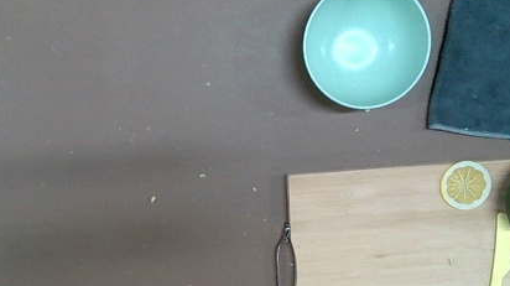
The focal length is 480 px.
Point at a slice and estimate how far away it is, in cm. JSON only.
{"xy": [466, 185], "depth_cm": 55.9}
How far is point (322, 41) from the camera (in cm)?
53.2
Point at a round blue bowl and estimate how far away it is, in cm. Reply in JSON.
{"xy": [367, 42], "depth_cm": 53.6}
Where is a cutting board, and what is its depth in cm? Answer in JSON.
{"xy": [394, 263], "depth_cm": 57.6}
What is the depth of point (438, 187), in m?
0.561
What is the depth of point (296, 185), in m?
0.563
